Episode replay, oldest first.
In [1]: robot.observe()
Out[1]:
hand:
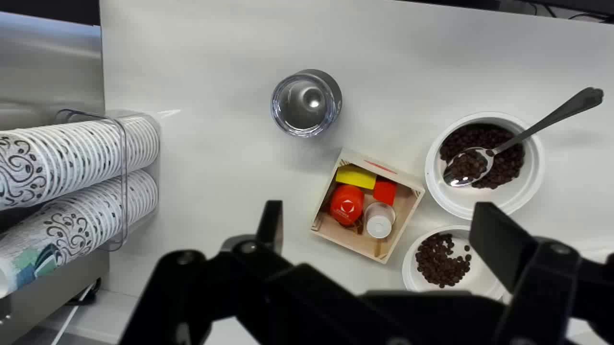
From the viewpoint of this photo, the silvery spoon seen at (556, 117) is 45cm away.
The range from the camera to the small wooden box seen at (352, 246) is 55cm.
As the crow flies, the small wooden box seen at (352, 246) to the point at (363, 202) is 7cm.
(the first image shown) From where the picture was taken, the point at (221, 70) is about 57cm away.
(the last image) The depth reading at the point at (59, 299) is 61cm.
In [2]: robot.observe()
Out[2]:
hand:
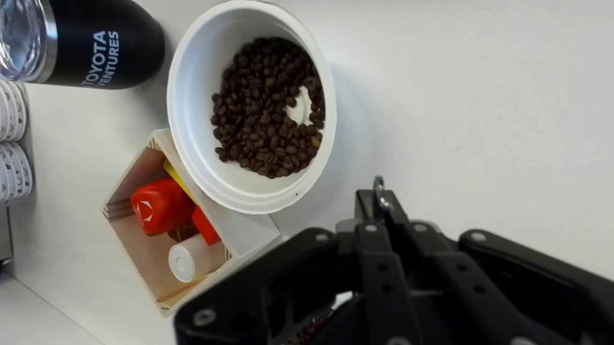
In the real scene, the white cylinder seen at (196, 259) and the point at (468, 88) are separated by 27cm, point to point.
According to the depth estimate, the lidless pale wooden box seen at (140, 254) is 37cm from the camera.
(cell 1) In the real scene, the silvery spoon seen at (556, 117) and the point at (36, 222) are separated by 67cm, point to point.
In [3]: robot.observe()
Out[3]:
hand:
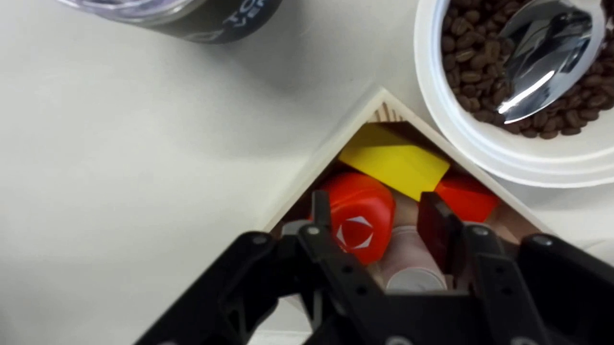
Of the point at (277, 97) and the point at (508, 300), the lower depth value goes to the point at (508, 300).
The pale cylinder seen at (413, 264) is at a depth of 22cm.
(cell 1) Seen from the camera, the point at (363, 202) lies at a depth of 54cm.
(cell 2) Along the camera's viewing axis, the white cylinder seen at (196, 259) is 33cm out.
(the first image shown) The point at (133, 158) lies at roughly 55cm from the camera.
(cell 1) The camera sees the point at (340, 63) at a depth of 53cm.
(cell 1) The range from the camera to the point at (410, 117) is 54cm.
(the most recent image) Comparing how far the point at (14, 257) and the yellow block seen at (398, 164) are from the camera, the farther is the point at (14, 257).
